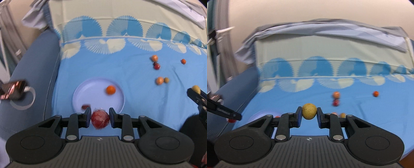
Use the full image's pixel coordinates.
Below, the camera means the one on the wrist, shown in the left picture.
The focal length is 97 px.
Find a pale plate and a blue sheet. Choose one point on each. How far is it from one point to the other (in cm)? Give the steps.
Pale plate: at (83, 90), depth ≈ 39.8 cm
Blue sheet: at (142, 97), depth ≈ 37.0 cm
Offset across the image ≈ 24.8 cm
Depth offset = 39.8 - 37.0 = 2.8 cm
Distance = √(offset across the image² + depth offset²) = √(24.8² + 2.8²) = 25.0 cm
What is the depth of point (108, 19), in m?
0.507
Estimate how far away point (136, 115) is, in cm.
32.7
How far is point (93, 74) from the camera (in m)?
0.461
